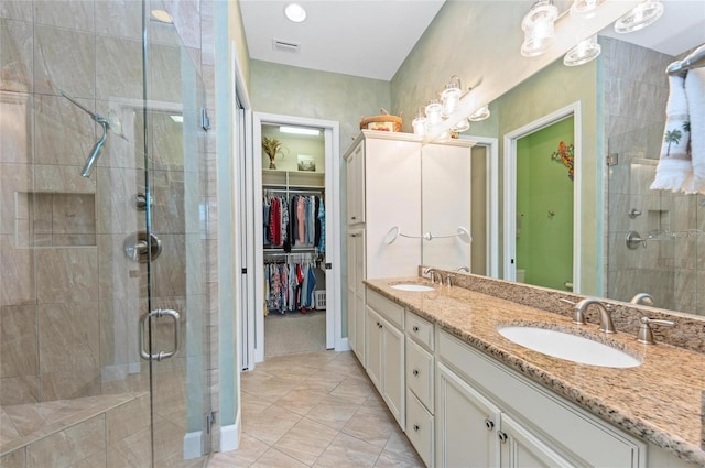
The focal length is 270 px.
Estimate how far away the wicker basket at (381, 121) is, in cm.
246.7
